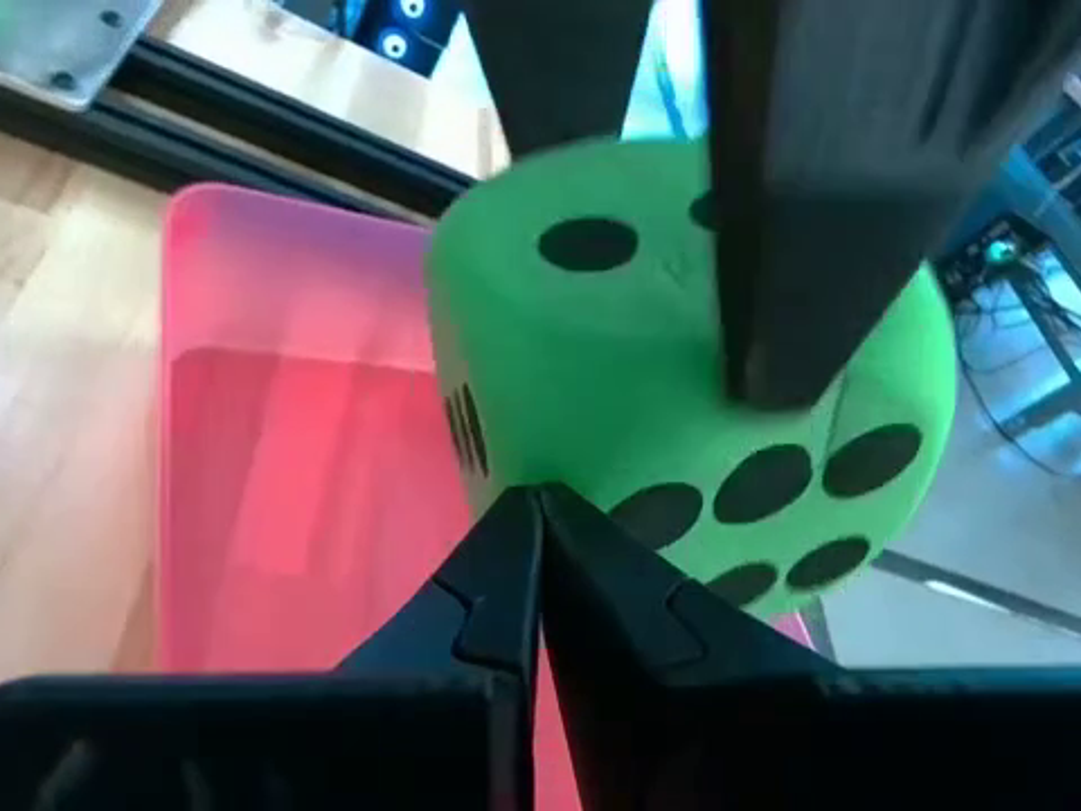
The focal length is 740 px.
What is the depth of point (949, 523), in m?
2.101
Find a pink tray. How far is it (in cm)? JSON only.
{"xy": [314, 498], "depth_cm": 25.1}
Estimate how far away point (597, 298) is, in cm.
11.3
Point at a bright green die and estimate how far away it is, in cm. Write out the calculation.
Location: (769, 496)
Endpoints: (429, 270), (940, 454)
Apparent size = √((940 − 429)² + (454 − 270)²) = 543 px
True size ≈ 8.9 cm
Distance = focal length × true size ÷ apparent size = 740 × 8.9 ÷ 543 = 12.1 cm
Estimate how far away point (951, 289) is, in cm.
282.4
